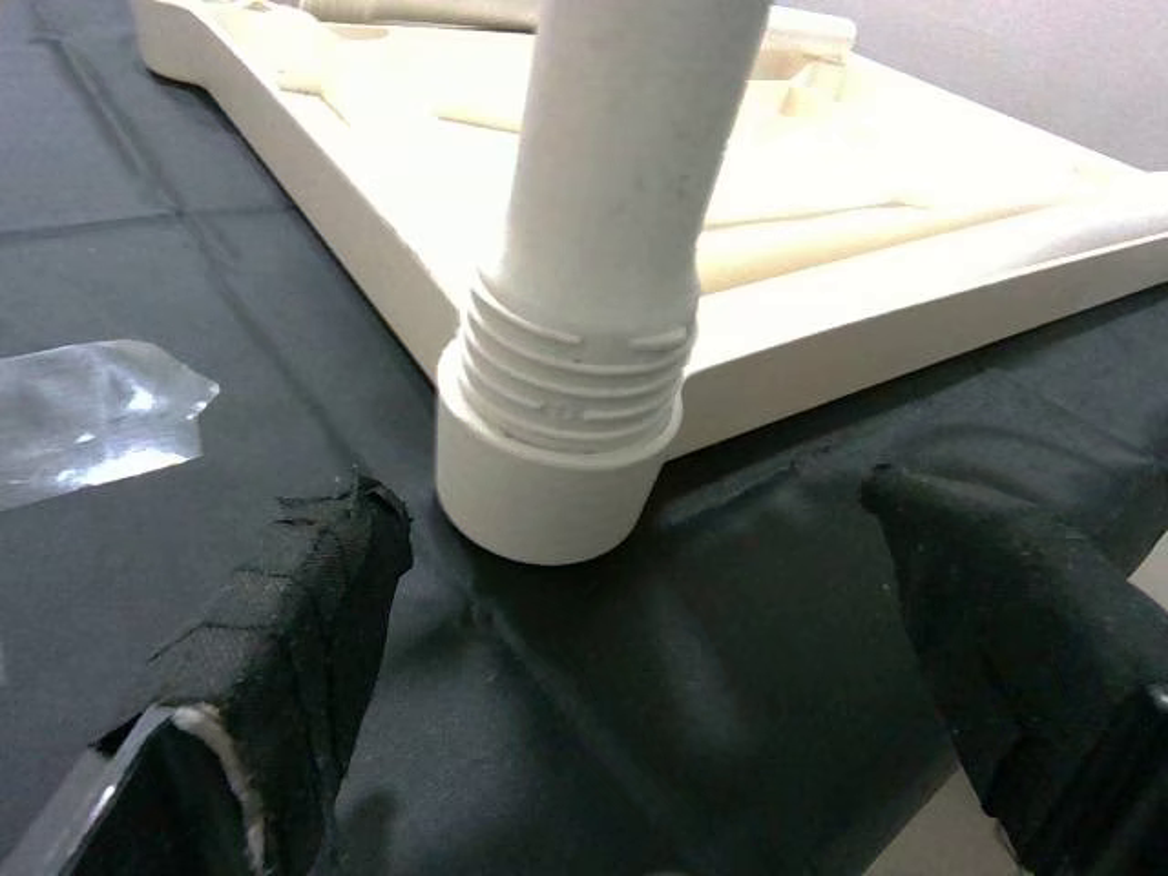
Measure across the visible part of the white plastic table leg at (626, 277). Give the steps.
Actual size ≈ 3.5 cm
Edge pixels: (502, 250), (698, 293)
Apparent size = sqrt((698 - 502)^2 + (293 - 250)^2) = 201 px
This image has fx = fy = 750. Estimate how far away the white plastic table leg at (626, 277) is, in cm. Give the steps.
Depth = focal length * actual size / apparent size = 750 * 3.5 / 201 = 13.1 cm
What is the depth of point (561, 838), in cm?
13.1
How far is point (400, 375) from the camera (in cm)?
21.9
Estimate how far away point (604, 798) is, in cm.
13.9
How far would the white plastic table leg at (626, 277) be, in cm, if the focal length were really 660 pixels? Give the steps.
Depth = focal length * actual size / apparent size = 660 * 3.5 / 201 = 11.5 cm
